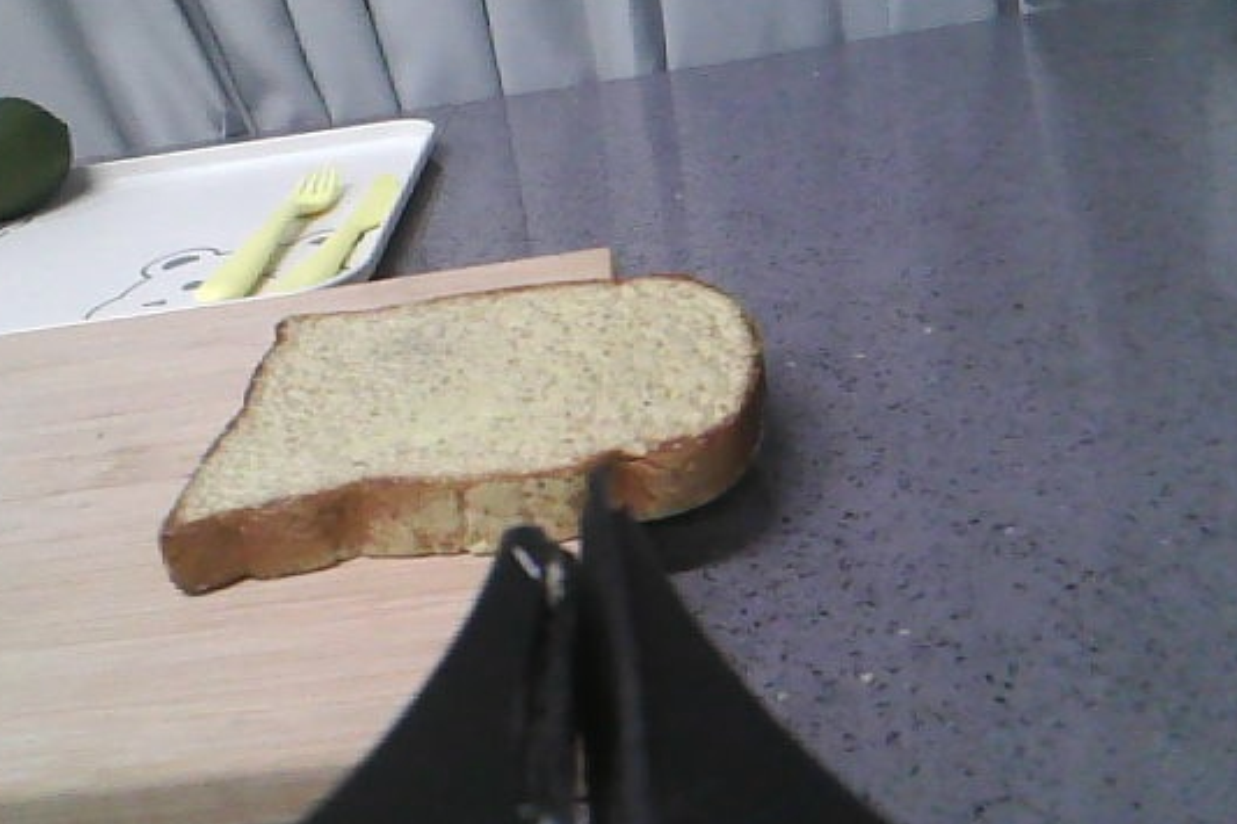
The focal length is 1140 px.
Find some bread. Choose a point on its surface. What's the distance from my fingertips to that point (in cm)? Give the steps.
Where the fingertips would meet: pixel (581, 609), depth ≈ 11.7 cm
Bread: pixel (490, 400), depth ≈ 28.8 cm
Forward = object depth − fingertip depth = 28.8 − 11.7 = 17.1 cm
Right of the fingertips ≈ -1.8 cm
Down from the fingertips ≈ -0.6 cm
Straight-line distance = √(forward² + right² + down²) = √(17.1² + (-1.8)² + (-0.6)²) = 17.2 cm
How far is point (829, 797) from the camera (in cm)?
6.8
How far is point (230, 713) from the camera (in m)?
0.226
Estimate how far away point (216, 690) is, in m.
0.233
